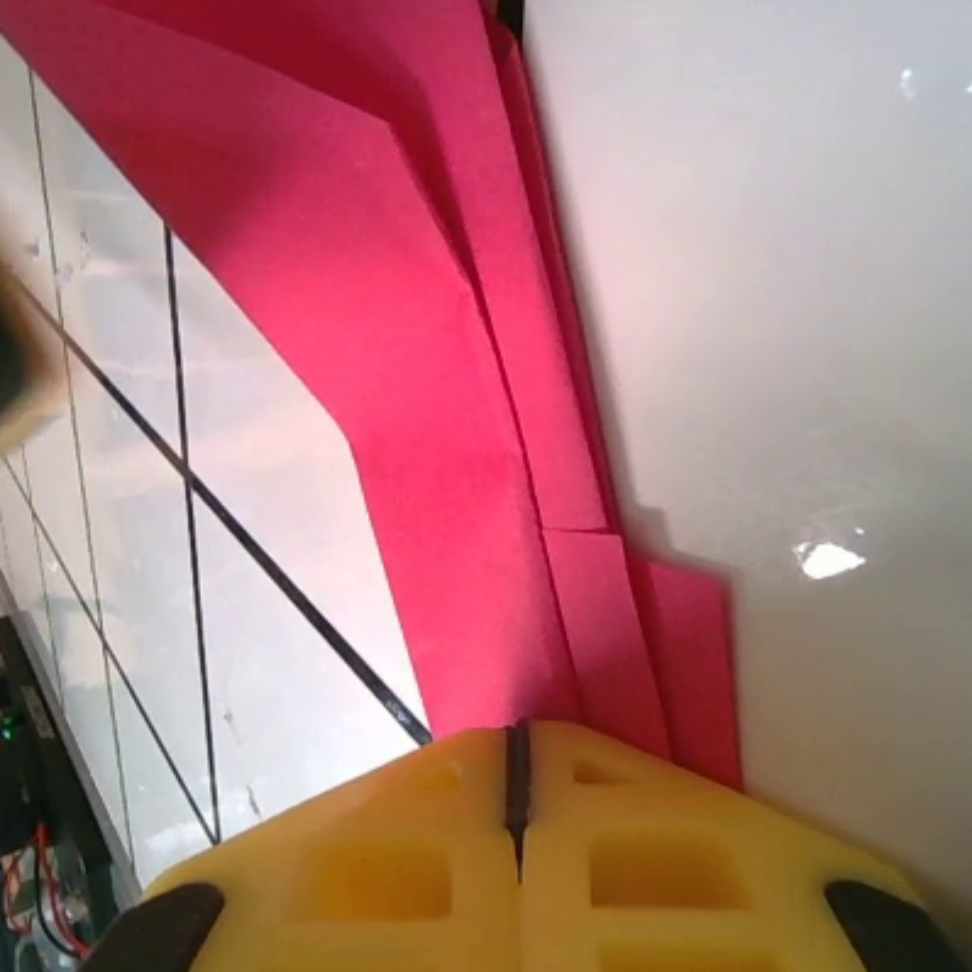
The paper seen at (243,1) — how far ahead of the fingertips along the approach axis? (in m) Still 0.039m.
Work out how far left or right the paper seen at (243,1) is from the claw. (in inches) For the paper seen at (243,1): 1.1in left.
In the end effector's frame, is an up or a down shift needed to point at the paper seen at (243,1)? Go up.
